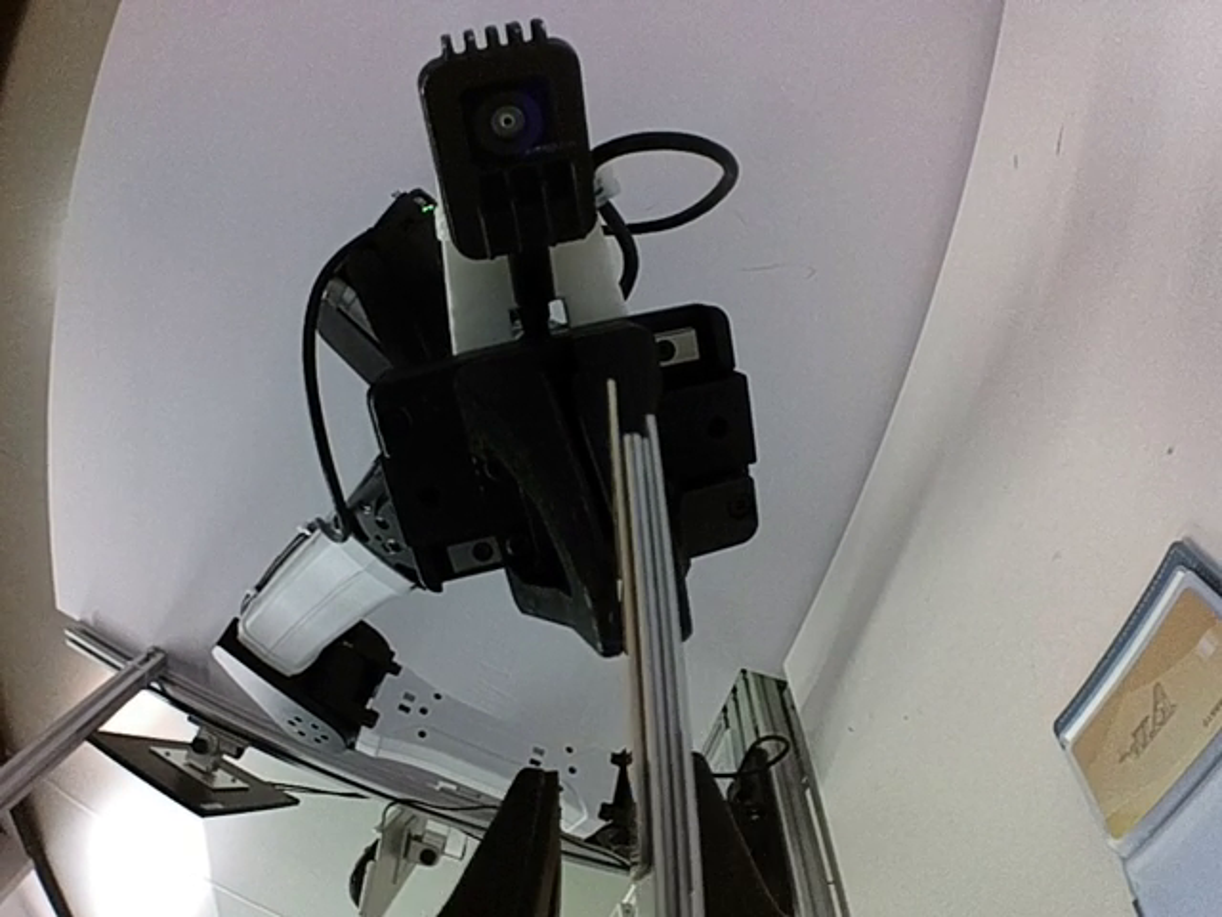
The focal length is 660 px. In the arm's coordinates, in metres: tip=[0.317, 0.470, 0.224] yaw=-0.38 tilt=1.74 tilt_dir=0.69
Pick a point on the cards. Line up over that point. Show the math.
Cards: at (653, 631)
Going straight down, the gripper lands: right of the picture
Gap right in the picture: about 0.028 m (measured in the arm's xy plane; from this camera angle, the point appears left of the landing spot)
Gap up in the picture: about -0.004 m
Picture right, in the arm's axes = (cos(yaw), sin(yaw)) = (cos(-0.38), sin(-0.38)) = (0.929, -0.371)
Picture up, in the arm's axes = (-sin(yaw), cos(yaw)) = (0.371, 0.929)
Move = gap right * picture right + gap up * picture up = 0.028 * (0.929, -0.371) + (-0.004) * (0.371, 0.929) = (0.025, -0.014) m
New position = tip + move = (0.317, 0.470) + (0.025, -0.014) = (0.342, 0.456) m
Distance to move = sqrt(0.025^2 + (-0.014)^2) = 0.029 m
Already lined up (within 0.02 m)? 0.029 >= 0.02, so no
